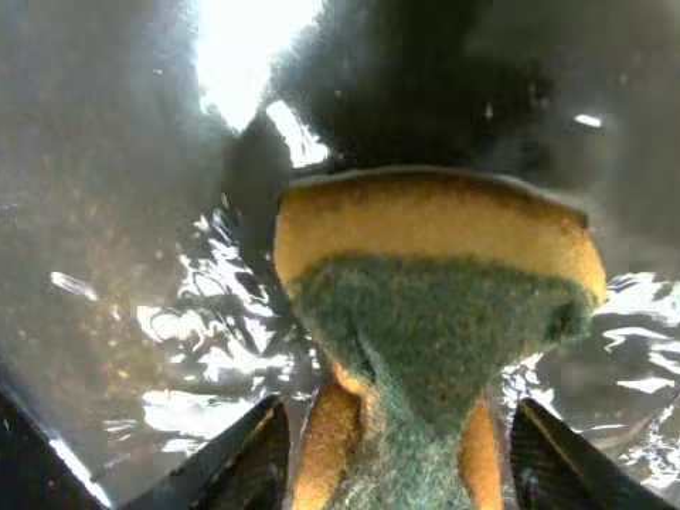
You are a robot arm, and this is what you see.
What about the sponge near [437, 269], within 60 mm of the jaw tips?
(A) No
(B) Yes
(B) Yes
